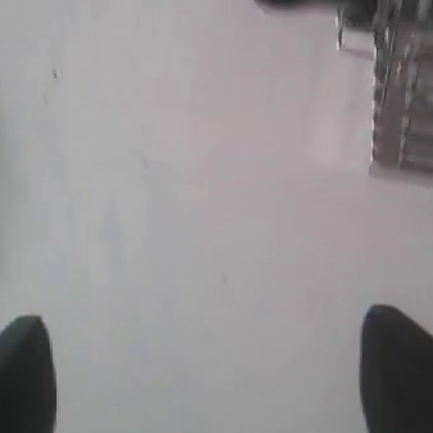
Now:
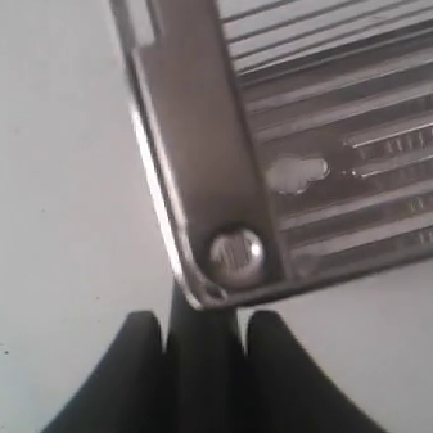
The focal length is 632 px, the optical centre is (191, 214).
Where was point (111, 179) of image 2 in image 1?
[261, 71]
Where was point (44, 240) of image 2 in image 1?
[198, 107]
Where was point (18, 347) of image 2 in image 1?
[160, 180]
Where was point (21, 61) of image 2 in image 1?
out of view
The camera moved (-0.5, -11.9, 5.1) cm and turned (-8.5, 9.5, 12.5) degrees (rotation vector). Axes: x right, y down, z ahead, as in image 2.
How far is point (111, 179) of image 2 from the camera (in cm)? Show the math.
In image 1: (261, 71)
Lens distortion: small
With the camera's turn undone = (261, 71) rotated by (8.5, -9.5, -12.5) degrees = (113, -32)
Shift in y = -32 − 179 = -211 px
Pixels from centre = -32 − 214 = -246 px
Depth = (focal length × move down − pixels from centre × move ahead) ÷ shift = (632 × (-11.9) − (-246) × 5.1) ÷ (-211) = (-7520.8 − (-1254.6)) ÷ (-211) = -6266.2 ÷ (-211) = 29.7 cm
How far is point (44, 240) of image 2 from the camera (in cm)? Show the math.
In image 1: (198, 107)
Lens distortion: small
With the camera's turn undone = (198, 107) rotated by (8.5, -9.5, -12.5) degrees = (56, 18)
Shift in y = 18 − 240 = -222 px
Pixels from centre = 18 − 214 = -196 px
Depth = (focal length × move down − pixels from centre × move ahead) ÷ shift = (632 × (-11.9) − (-196) × 5.1) ÷ (-222) = (-7520.8 − (-999.6)) ÷ (-222) = -6521.2 ÷ (-222) = 29.4 cm
